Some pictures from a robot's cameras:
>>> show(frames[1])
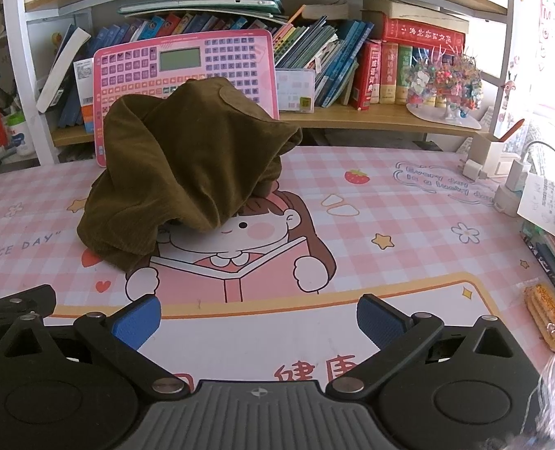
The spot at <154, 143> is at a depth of 0.31 metres.
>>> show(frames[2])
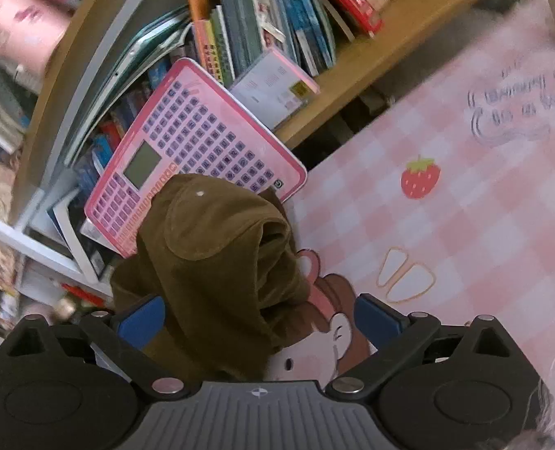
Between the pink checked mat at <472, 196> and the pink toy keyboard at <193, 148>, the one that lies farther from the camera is the pink toy keyboard.
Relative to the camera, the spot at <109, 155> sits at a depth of 0.43 metres.
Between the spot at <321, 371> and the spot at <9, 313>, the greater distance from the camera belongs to the spot at <9, 313>.
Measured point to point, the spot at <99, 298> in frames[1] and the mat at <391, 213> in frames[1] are 0.34 metres apart.
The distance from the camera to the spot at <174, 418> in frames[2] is 0.04 metres.
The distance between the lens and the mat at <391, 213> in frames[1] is 0.37 metres.
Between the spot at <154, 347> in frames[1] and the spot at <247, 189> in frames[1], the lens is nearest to the spot at <154, 347> in frames[1].
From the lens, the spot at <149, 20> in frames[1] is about 0.44 metres away.
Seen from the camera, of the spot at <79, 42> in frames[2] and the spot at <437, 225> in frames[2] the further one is the spot at <79, 42> in frames[2].
